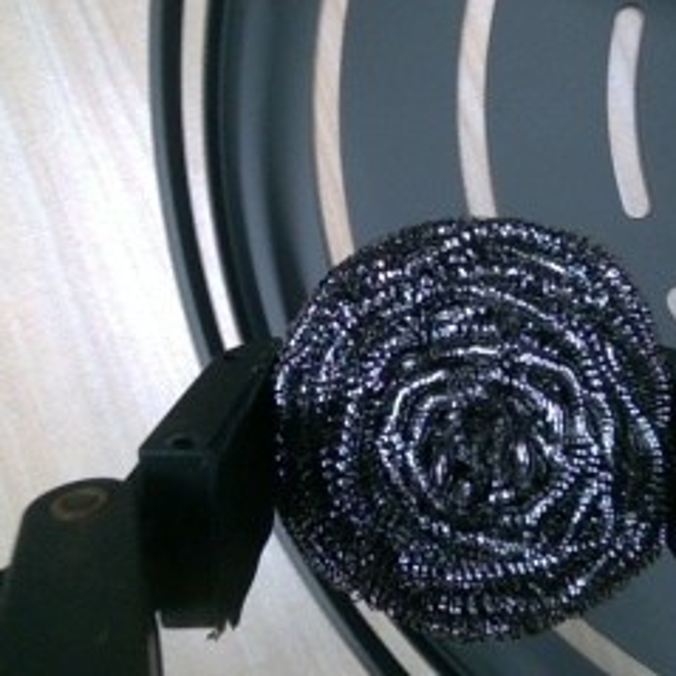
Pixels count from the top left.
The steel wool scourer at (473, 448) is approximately 1.8 inches in width.
